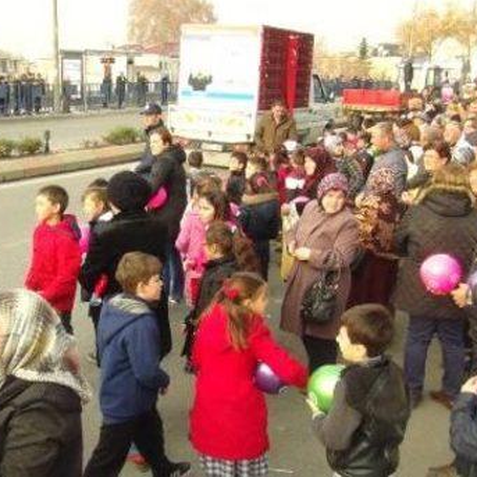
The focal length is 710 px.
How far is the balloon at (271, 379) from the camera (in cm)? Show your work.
Edges: (257, 365), (280, 391)
True size ≈ 17.4 cm
Size in pixels = √((280 - 257)² + (391 - 365)²) = 35 px
Depth = focal length · true size / size in pixels = 710 · 17.4 / 35 = 353.0 cm
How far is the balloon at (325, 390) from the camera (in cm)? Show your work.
Edges: (337, 363), (321, 411)
True size ≈ 23.2 cm
Size in pixels = √((337 - 321)² + (411 - 363)²) = 51 px
Depth = focal length · true size / size in pixels = 710 · 23.2 / 51 = 323.0 cm
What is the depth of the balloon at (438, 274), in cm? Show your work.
Edges: (419, 274), (463, 274)
True size ≈ 27.9 cm
Size in pixels = 463 - 419 = 44 px
Depth = focal length · true size / size in pixels = 710 · 27.9 / 44 = 450.2 cm
